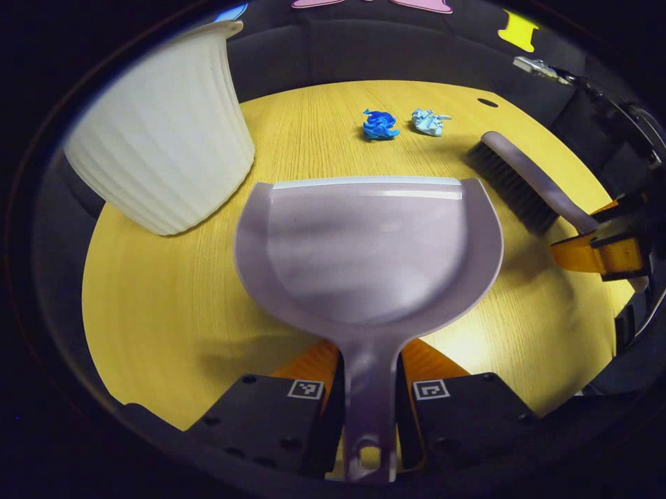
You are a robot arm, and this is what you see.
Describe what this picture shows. A gripper holds a pale purple dustpan over a light wooden table with a white bin, crumpled blue pieces and a brush held by another gripper on the right.
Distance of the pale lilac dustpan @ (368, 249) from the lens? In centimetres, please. About 16.3 centimetres.
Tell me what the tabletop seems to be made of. The tabletop seems to be made of wood or a wood-look laminate.
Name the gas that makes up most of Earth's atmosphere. Nitrogen makes up most of Earth's atmosphere.
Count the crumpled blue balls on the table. There are two crumpled blue balls on the table.
